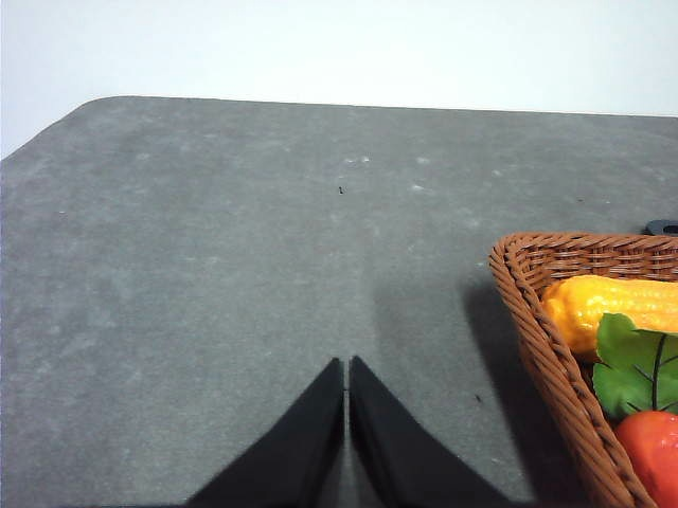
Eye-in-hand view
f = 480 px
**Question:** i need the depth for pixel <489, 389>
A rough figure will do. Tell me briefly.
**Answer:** The distance between the lens and pixel <489, 389> is 275 mm.

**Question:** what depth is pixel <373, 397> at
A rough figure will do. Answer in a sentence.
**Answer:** Relative to the camera, pixel <373, 397> sits at a depth of 102 mm.

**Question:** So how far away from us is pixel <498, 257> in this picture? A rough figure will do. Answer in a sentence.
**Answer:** In this image, the depth of pixel <498, 257> is roughly 270 mm.

